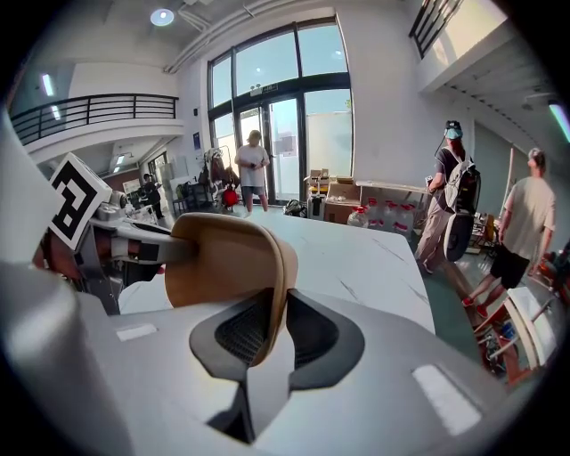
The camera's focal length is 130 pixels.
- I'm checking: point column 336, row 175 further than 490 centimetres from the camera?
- no
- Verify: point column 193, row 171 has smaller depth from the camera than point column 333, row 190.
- no
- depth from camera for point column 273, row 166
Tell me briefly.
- The depth is 280 centimetres.
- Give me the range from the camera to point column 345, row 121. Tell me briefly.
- That's 191 centimetres.
